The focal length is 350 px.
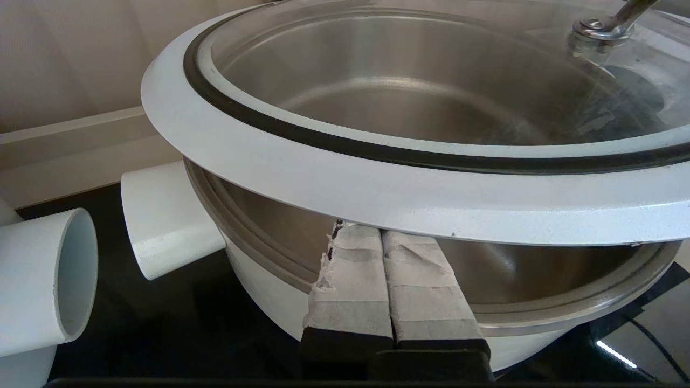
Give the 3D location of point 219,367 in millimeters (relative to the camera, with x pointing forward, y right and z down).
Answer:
(231, -84, 112)

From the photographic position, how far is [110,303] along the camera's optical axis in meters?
0.253

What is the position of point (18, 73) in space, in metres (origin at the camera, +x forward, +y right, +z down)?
(0.341, -0.322, -0.124)

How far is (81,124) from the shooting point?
1.176 ft

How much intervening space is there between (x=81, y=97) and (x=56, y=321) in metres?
0.315

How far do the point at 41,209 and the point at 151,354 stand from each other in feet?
0.646

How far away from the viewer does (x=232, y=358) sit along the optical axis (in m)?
0.236

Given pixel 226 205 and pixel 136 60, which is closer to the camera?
pixel 226 205

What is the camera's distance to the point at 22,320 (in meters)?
0.161

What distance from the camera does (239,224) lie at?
0.167 metres

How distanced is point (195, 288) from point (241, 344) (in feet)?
0.191

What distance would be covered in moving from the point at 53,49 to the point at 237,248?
33.7cm

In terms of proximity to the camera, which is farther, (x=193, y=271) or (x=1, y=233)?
(x=193, y=271)

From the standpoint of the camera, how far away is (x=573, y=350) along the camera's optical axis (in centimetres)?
25.7

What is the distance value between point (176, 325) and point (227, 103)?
188 mm

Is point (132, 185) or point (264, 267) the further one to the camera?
point (132, 185)

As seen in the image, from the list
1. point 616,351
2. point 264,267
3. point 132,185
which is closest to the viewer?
point 264,267

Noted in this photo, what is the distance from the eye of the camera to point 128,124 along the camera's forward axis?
0.372 meters

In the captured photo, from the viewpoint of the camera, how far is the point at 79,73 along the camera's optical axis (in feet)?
1.189

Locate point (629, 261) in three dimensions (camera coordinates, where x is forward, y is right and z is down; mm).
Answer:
(156, 127, 28)

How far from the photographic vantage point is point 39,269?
0.173m

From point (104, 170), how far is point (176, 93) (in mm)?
277

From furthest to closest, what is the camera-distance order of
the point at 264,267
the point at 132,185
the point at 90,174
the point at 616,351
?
1. the point at 90,174
2. the point at 616,351
3. the point at 132,185
4. the point at 264,267
